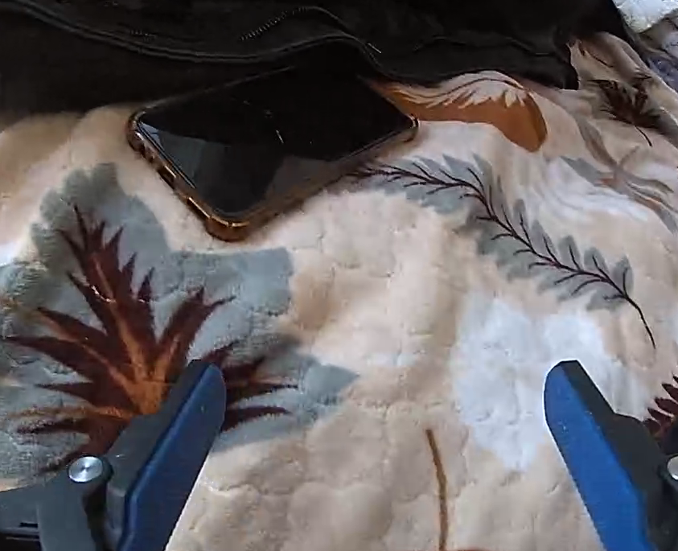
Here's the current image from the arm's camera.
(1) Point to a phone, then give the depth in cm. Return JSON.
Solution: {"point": [268, 143], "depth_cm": 22.4}
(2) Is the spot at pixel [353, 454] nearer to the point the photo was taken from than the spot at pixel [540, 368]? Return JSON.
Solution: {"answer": true}
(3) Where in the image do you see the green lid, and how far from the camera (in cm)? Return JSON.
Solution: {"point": null, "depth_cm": null}
